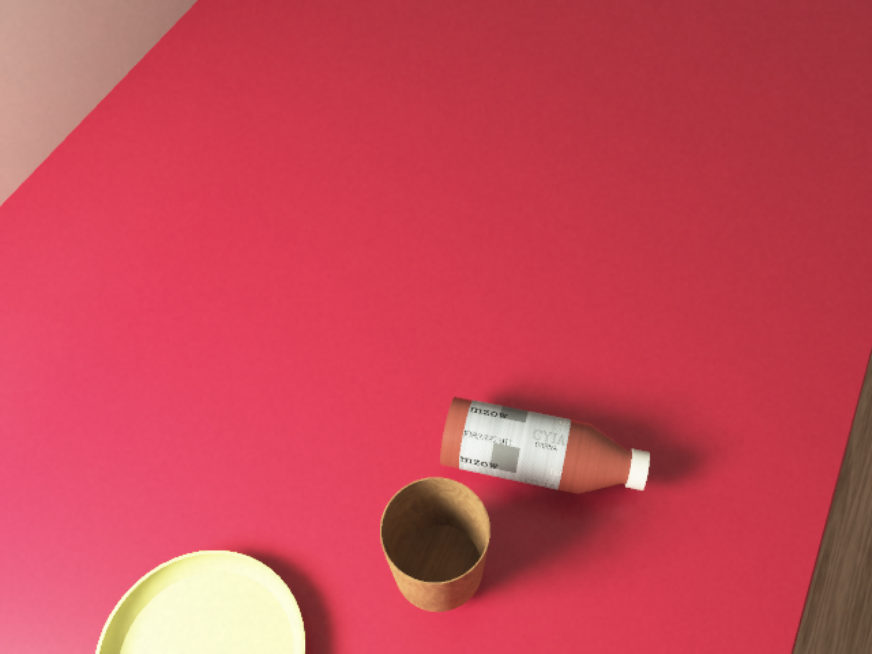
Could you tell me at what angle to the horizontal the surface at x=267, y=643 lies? 0 deg
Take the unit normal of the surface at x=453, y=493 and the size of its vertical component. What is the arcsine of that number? 2 deg
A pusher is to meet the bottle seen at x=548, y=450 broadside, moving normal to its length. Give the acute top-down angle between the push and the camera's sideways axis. 74 deg
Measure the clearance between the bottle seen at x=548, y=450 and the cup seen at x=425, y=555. 38 mm
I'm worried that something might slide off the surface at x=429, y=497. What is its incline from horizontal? 88 deg
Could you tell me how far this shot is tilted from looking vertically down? 32 deg
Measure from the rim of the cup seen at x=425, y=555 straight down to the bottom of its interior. 84 mm
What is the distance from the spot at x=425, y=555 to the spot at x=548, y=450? 125 mm
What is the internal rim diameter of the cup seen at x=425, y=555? 73 mm
